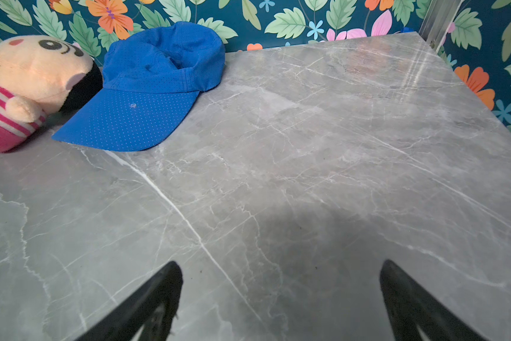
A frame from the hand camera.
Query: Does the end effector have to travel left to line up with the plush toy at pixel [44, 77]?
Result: Yes
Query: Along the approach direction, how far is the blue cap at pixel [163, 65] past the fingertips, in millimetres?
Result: 255 mm
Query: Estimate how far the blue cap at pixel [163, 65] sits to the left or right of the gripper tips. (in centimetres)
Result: 16.3 cm to the left
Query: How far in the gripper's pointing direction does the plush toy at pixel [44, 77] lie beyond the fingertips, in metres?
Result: 0.215 m
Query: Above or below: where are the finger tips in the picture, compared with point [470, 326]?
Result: Above
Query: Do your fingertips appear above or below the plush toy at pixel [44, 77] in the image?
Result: Below
